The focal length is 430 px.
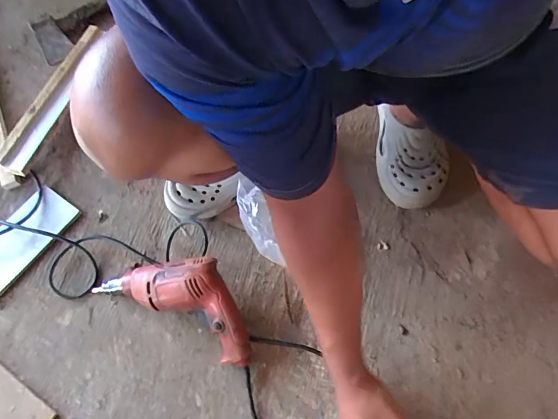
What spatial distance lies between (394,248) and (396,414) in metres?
0.285

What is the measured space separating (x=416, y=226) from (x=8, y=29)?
40.06 inches

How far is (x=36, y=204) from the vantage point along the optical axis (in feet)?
2.590

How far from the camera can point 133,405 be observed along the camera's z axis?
65.7 cm

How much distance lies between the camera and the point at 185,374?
0.676 meters

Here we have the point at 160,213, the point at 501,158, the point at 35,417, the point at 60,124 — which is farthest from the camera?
the point at 60,124

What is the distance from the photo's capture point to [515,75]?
0.487 m

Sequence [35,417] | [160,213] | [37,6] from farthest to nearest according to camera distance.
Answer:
[37,6]
[160,213]
[35,417]

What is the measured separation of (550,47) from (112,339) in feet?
2.401

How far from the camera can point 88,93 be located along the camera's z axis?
0.364m

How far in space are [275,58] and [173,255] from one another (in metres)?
0.523

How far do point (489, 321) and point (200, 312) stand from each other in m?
0.466

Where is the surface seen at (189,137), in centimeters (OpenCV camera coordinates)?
(-8.3, -6.6, 39.3)

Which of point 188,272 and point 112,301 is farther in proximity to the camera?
point 112,301

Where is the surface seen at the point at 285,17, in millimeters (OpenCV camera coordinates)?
(4, -120, 265)

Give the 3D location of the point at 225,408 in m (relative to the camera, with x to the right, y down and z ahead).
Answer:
(-0.082, 0.306, 0.654)

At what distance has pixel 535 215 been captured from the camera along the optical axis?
518mm

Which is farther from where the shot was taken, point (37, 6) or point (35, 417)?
point (37, 6)

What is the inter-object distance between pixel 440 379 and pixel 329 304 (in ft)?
0.965

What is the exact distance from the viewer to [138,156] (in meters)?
0.378

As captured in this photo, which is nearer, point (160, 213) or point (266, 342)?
point (266, 342)

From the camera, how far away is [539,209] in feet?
1.664

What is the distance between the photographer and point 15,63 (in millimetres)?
951
